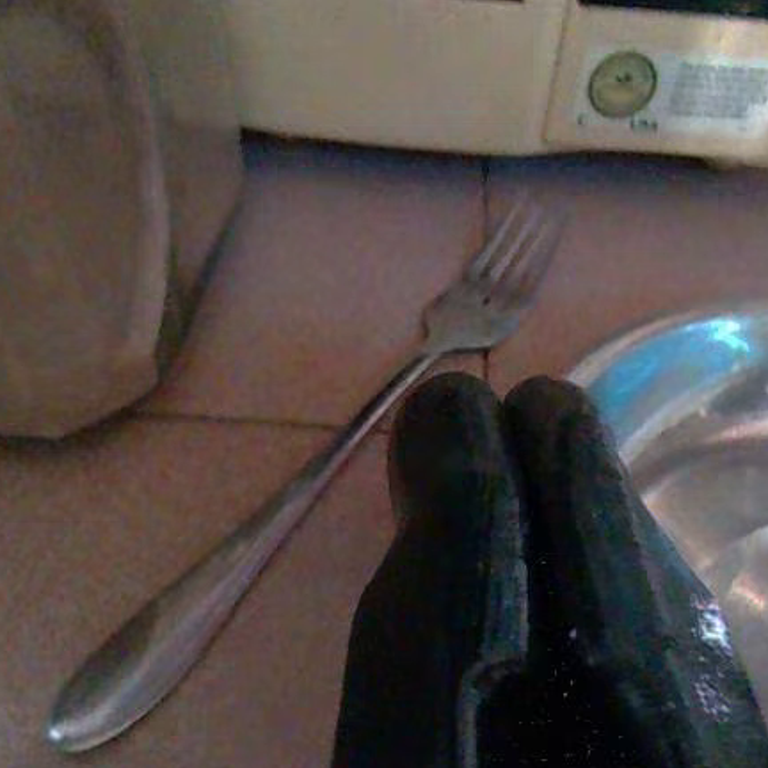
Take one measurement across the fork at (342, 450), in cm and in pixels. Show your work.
Physical span ~ 18.7 cm
Endpoints: (61, 749), (558, 221)
Apparent span = sqrt((558 - 61)**2 + (749 - 221)**2) = 725 px
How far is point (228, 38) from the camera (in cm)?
19.0
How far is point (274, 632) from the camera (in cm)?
13.9
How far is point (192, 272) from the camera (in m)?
0.165
